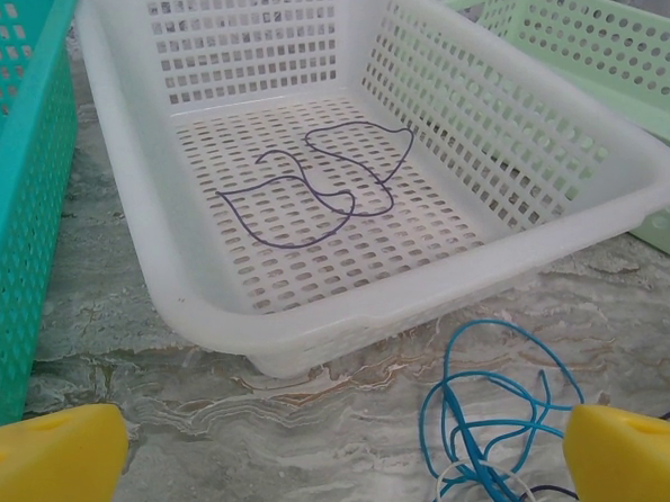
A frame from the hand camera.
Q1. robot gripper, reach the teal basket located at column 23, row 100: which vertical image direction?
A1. Up

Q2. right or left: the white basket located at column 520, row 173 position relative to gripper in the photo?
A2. Right

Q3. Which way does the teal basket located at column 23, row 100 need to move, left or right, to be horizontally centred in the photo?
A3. Right

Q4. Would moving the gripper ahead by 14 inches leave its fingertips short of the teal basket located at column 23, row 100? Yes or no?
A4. No

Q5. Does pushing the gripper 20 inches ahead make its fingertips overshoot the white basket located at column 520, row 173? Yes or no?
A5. Yes

